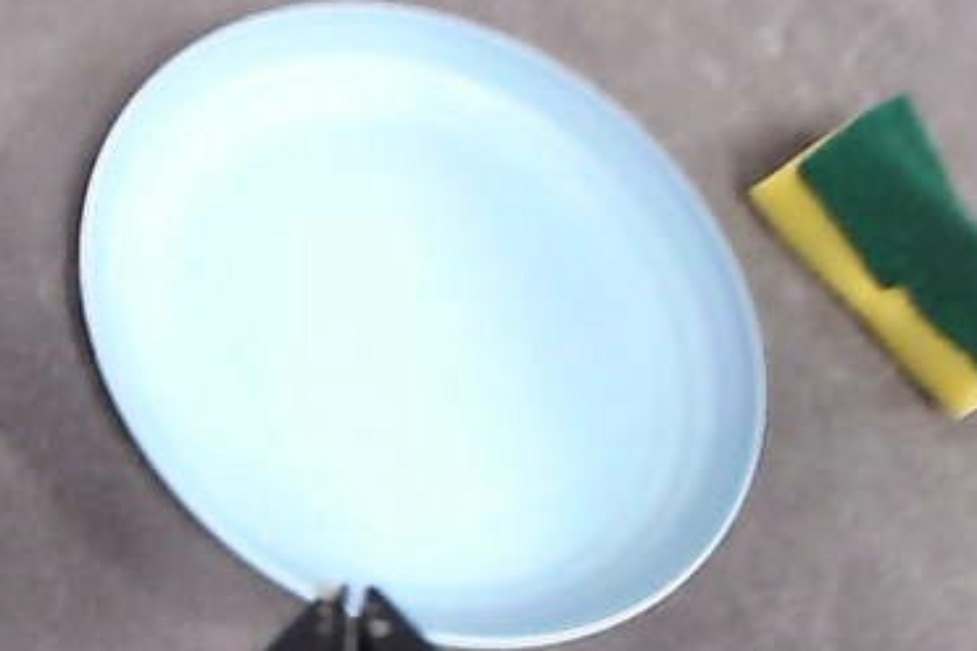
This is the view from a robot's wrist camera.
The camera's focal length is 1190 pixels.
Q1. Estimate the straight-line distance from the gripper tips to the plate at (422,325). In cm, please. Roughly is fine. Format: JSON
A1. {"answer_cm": 22}

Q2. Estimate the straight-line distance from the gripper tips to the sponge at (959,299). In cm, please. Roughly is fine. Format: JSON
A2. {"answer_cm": 35}

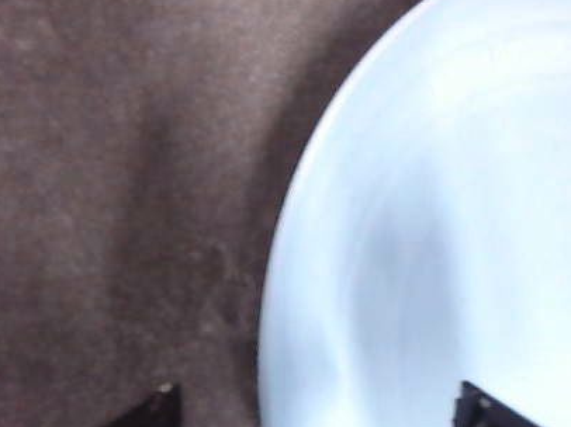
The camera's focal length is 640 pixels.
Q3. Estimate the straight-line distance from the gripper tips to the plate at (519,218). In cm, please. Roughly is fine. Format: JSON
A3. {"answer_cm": 8}

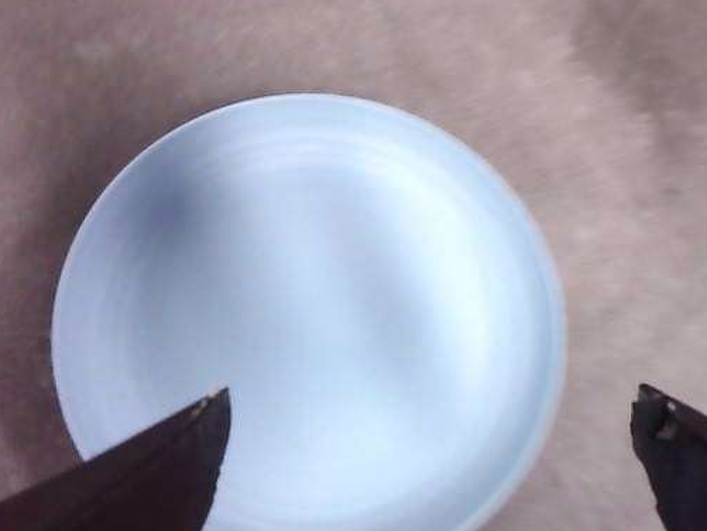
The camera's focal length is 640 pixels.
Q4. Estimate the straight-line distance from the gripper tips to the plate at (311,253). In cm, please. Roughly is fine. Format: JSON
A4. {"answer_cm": 17}

